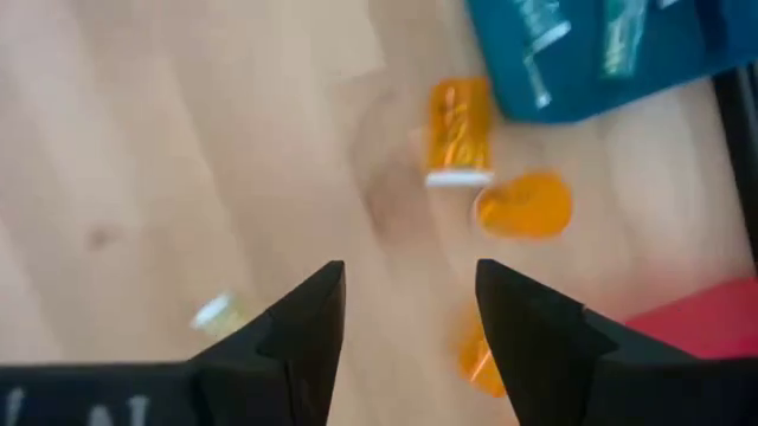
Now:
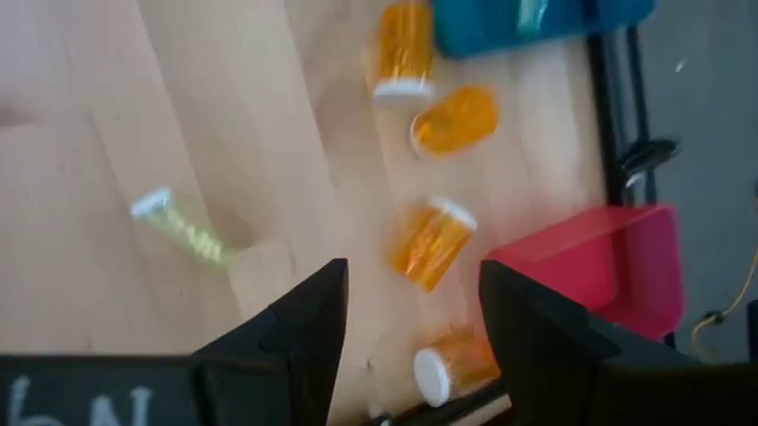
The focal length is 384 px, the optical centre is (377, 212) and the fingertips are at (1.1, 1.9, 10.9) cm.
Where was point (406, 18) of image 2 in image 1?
[458, 94]
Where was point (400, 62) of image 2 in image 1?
[451, 146]
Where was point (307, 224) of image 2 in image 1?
[364, 319]
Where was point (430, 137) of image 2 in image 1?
[497, 216]
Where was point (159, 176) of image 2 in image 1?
[220, 279]
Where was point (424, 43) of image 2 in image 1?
[479, 119]
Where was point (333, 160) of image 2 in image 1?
[387, 248]
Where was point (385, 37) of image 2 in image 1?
[435, 114]
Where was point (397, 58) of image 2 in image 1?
[449, 140]
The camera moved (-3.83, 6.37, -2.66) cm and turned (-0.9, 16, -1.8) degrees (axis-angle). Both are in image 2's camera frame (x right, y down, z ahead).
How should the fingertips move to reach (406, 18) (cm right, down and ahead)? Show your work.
In image 1: (458, 94)
Lens distortion: small
Without the rotation = (458, 94) rotated by (0.9, -16, 1.8) degrees = (353, 91)
Disparity in y = 91 - 18 = 73 px
Pixels from centre = 91 - 212 = -121 px
Depth = (focal length * move down - pixels from centre * move ahead) / disparity = (384 * 6.37 - (-121) * (-2.66)) / 73 = (2446.08 - 321.86) / 73 = 2124.22 / 73 = 29.1 cm
Right of the camera = (x - centre x) * depth / focal length = (406 - 377) * 29.1 / 384 = 2.2 cm
Down from the camera = (y - centre y) * depth / focal length = (18 - 212) * 29.1 / 384 = -14.7 cm
Offset = (right, down, depth) - fingertips = (2.2, -14.7, 29.1) - (1.1, 1.9, 10.9) = (1.1, -16.6, 18.2) cm
Between the fingers? no
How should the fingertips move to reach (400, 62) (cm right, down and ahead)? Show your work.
In image 1: (451, 146)
Lens distortion: small
Without the rotation = (451, 146) rotated by (0.9, -16, 1.8) degrees = (345, 141)
Disparity in y = 141 - 62 = 79 px
Pixels from centre = 141 - 212 = -71 px
Depth = (focal length * move down - pixels from centre * move ahead) / disparity = (384 * 6.37 - (-71) * (-2.66)) / 79 = (2446.08 - 188.86) / 79 = 2257.22 / 79 = 28.6 cm
Right of the camera = (x - centre x) * depth / focal length = (400 - 377) * 28.6 / 384 = 1.7 cm
Down from the camera = (y - centre y) * depth / focal length = (62 - 212) * 28.6 / 384 = -11.2 cm
Offset = (right, down, depth) - fingertips = (1.7, -11.2, 28.6) - (1.1, 1.9, 10.9) = (0.6, -13.1, 17.7) cm
Between the fingers? no
